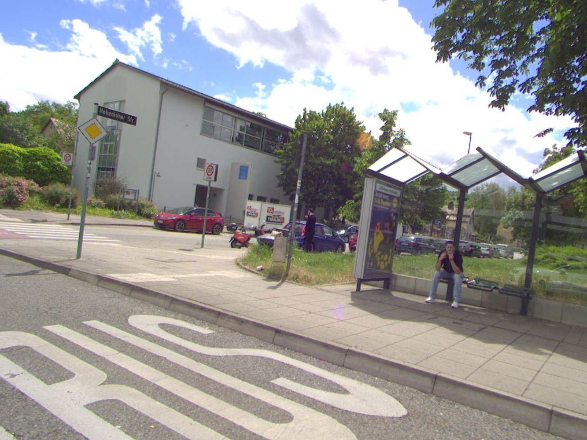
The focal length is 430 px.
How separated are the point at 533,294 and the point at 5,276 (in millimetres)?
9654

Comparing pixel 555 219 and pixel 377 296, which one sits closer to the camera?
pixel 377 296

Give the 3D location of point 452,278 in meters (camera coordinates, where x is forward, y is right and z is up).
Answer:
(8.50, 3.22, -1.13)

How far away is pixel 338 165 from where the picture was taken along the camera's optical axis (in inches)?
1726

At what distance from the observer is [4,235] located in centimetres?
1442

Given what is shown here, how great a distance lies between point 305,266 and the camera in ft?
36.0

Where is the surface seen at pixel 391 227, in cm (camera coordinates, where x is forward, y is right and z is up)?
(953, 219, -16)

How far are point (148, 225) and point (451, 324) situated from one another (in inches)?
902

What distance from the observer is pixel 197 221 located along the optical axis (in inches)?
1050

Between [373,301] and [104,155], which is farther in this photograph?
[104,155]

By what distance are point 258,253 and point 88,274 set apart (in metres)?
5.32

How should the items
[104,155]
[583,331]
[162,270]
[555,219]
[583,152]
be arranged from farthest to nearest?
1. [104,155]
2. [555,219]
3. [162,270]
4. [583,331]
5. [583,152]

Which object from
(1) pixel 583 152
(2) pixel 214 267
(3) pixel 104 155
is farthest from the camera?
(3) pixel 104 155

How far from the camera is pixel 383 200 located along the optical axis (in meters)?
9.17

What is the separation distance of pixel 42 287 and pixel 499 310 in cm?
822

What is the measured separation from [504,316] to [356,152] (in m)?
39.6

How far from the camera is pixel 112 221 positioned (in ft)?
85.8

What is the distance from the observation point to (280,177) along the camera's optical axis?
44417 millimetres

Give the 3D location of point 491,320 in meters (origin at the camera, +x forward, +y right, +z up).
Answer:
(7.14, 3.41, -1.67)

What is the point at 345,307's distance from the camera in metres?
7.02

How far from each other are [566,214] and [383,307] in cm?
2965

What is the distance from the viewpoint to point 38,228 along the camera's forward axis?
18537 millimetres

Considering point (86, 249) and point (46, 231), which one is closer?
point (86, 249)
